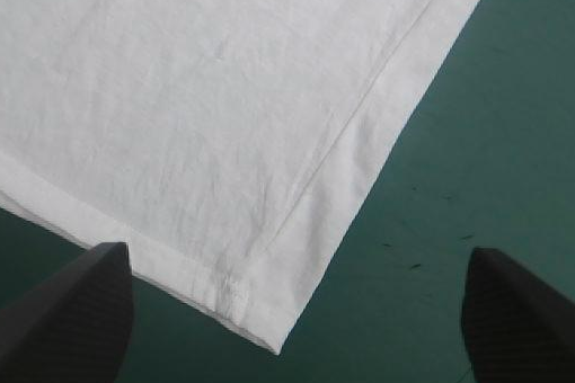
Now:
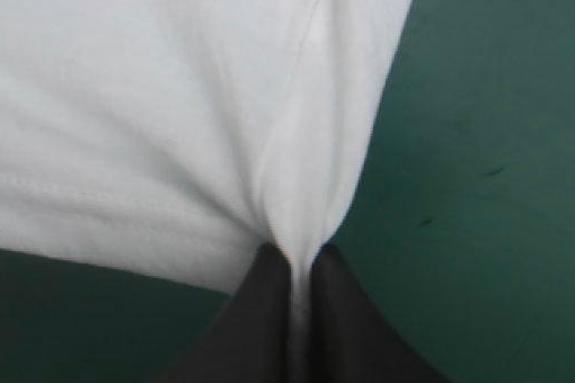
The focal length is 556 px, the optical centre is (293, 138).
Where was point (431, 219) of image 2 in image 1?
[424, 259]
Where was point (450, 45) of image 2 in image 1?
[454, 142]
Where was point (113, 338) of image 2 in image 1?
[173, 314]
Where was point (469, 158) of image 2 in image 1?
[456, 221]
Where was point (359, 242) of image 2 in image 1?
[371, 268]
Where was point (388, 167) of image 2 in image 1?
[400, 217]
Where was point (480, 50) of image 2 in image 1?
[473, 149]
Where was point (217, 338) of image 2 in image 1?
on the gripper
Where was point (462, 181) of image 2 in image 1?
[449, 236]
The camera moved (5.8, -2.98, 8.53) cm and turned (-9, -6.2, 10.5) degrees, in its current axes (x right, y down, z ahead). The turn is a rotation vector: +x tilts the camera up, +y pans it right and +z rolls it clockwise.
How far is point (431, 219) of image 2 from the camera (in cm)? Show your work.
Same point in image 1: (424, 259)
Lens distortion: small
Corrected for the turn = (424, 259) rotated by (9, 6.2, -10.5) degrees = (499, 141)
Shift in y = 141 - 219 = -78 px
Pixels from centre = 141 - 138 = 3 px
Depth = (focal length · move down - pixels from centre · move ahead) / shift = (556 · (-2.98) - 3 · 8.53) / (-78) = (-1656.88 - 25.59) / (-78) = -1682.47 / (-78) = 21.6 cm
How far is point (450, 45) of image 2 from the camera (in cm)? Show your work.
Same point in image 1: (454, 142)
Lens distortion: small
Corrected for the turn = (454, 142) rotated by (9, 6.2, -10.5) degrees = (514, 16)
Shift in x = 514 - 450 = 64 px
Pixels from centre = 514 - 293 = 221 px
Depth = (focal length · move right - pixels from centre · move ahead) / shift = (556 · 5.8 - 221 · 8.53) / 64 = (3224.8 - 1885.13) / 64 = 1339.67 / 64 = 20.9 cm
